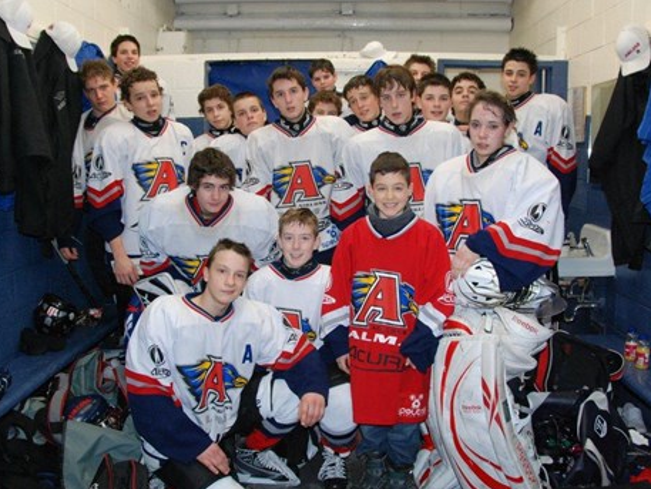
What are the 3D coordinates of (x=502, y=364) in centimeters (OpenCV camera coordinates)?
(56, 38, 205)

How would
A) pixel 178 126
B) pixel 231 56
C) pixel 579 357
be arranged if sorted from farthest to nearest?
pixel 231 56 → pixel 178 126 → pixel 579 357

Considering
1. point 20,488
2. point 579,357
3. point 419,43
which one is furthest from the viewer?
point 419,43

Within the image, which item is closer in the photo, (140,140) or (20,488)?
(20,488)

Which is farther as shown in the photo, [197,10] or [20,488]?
[197,10]

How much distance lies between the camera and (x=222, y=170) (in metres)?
2.55

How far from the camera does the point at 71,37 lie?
3.10 m

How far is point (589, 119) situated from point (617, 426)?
2.27 m

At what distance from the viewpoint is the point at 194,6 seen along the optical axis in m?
5.97

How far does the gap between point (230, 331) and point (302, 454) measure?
2.35 feet

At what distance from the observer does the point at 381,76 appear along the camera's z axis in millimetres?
2747

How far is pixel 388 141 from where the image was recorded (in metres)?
2.84

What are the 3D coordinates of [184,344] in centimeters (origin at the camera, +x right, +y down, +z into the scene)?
(-46, 33, 211)

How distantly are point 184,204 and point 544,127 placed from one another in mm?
1982

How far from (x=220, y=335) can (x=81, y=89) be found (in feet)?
5.78

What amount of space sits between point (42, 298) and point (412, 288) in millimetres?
2070

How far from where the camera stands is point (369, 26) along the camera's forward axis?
5.78 m

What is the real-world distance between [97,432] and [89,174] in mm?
1255

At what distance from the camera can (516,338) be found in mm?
2186

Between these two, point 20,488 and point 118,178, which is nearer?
point 20,488

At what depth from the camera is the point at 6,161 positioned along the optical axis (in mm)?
2496

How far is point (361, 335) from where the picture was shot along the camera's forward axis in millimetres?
2249

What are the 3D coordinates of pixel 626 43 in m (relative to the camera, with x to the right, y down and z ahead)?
(1.33, -0.89, 2.87)
